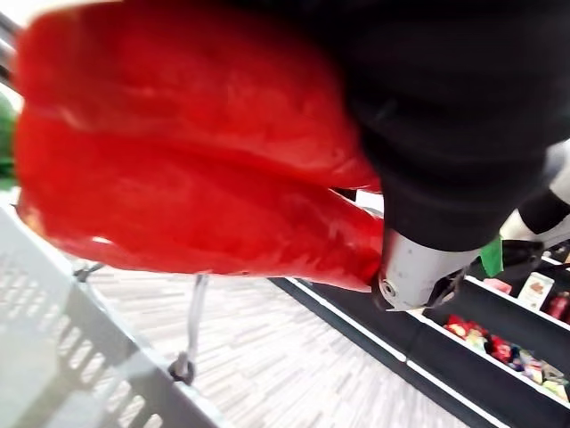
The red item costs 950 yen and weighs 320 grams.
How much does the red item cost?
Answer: The red item costs 950 yen.
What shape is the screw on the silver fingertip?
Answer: round
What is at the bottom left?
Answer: a light grey basket with slots
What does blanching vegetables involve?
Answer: brief boiling, then ice water
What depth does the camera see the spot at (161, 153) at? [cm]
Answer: Approximately 6.7 cm.
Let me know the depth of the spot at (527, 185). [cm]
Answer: It's roughly 5.7 cm from the lens.
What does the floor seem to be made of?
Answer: wood
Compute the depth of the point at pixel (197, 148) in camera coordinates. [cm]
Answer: Roughly 6.7 cm.
